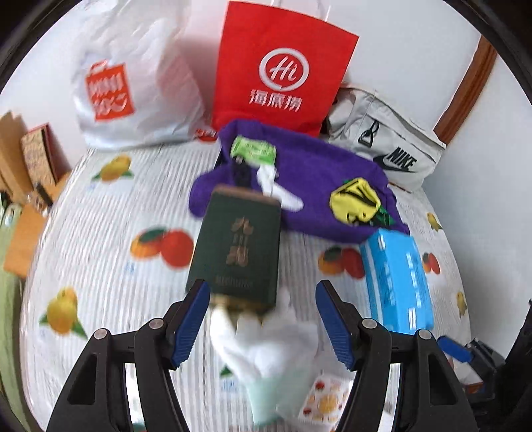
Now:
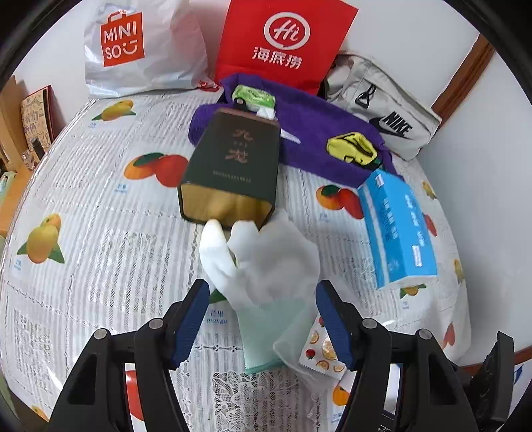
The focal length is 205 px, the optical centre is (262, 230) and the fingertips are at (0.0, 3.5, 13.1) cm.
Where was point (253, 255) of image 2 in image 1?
[258, 343]
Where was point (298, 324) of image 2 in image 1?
[297, 389]
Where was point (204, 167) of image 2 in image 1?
[207, 270]
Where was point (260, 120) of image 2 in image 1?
[259, 200]
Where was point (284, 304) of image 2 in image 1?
[286, 375]
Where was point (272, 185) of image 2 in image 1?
[272, 284]
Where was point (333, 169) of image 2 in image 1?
[335, 231]
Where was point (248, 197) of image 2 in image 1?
[251, 300]
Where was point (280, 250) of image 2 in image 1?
[281, 337]
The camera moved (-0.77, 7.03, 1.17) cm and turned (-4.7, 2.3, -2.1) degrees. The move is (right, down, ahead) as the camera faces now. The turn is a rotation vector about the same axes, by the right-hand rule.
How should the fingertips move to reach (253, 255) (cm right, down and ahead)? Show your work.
Same point in image 1: (258, 343)
Lens distortion: too large to triangulate
Depth by eye: about 16.9 cm
Right of the camera = (x - centre x) * depth / focal length = (253 - 262) * 16.9 / 205 = -0.7 cm
Down from the camera = (y - centre y) * depth / focal length = (255 - 230) * 16.9 / 205 = 2.1 cm
Offset = (right, down, depth) - fingertips = (-0.7, 2.1, 16.9) - (0.0, 3.5, 13.1) = (-0.7, -1.4, 3.8) cm
Between the fingers? no
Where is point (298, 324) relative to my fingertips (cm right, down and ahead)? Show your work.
Same point in image 1: (297, 389)
Lens distortion: too large to triangulate
Depth by eye: about 16.8 cm
Right of the camera: about 3.2 cm
Down from the camera: about 8.4 cm
Offset = (right, down, depth) - fingertips = (3.2, 8.4, 16.8) - (0.0, 3.5, 13.1) = (3.2, 4.9, 3.7) cm
Between the fingers? no
